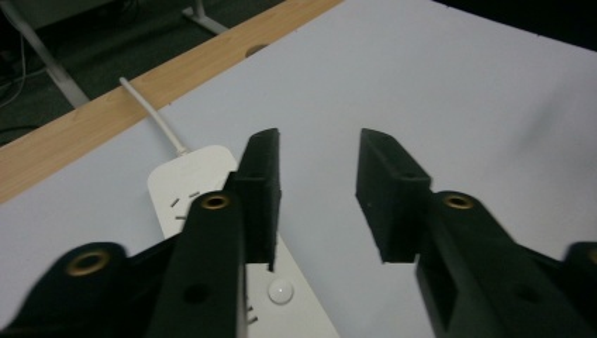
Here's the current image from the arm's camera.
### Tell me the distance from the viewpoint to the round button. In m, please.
0.18 meters.

